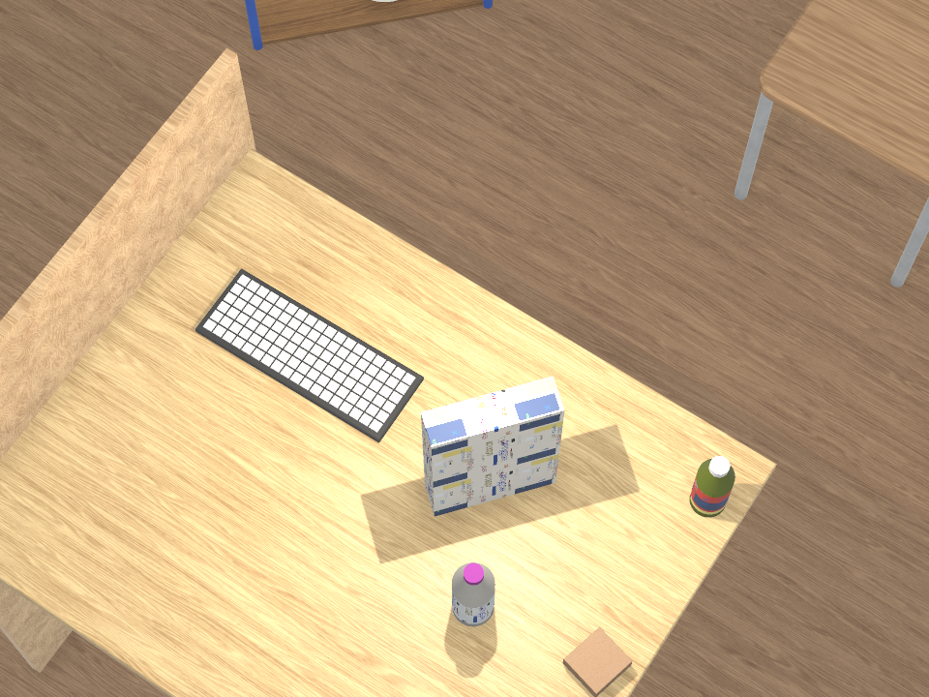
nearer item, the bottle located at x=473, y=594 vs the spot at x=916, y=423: The bottle located at x=473, y=594.
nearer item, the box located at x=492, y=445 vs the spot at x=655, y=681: The box located at x=492, y=445.
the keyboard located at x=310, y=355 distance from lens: 3.18 m.
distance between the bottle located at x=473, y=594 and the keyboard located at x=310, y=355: 0.52 m.
